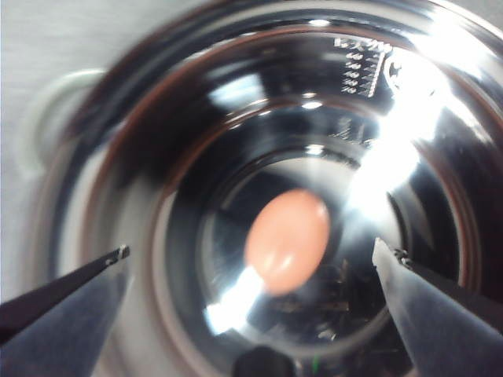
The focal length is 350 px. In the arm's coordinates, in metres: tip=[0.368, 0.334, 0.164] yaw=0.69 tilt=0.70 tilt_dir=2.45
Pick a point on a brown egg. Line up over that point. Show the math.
Brown egg: at (287, 239)
Going straight down, the gripper lands at: (273, 269)
Gap right in the picture ~ 0.008 m
Gap up in the picture ~ 0.016 m
Picture right, in the arm's axes = (cos(yaw), sin(yaw)) = (cos(0.69), sin(0.69)) = (0.771, 0.637)
Picture up, in the arm's axes = (-sin(yaw), cos(yaw)) = (-0.637, 0.771)
Move = gap right * picture right + gap up * picture up = 0.008 * (0.771, 0.637) + 0.016 * (-0.637, 0.771) = (-0.004, 0.017) m
Goal = tip + move = (0.368, 0.334) + (-0.004, 0.017) = (0.364, 0.351) m
Distance to move = sqrt((-0.004)**2 + 0.017**2) = 0.017 m
Already lined up (within 0.02 m)? 0.017 < 0.02, so yes
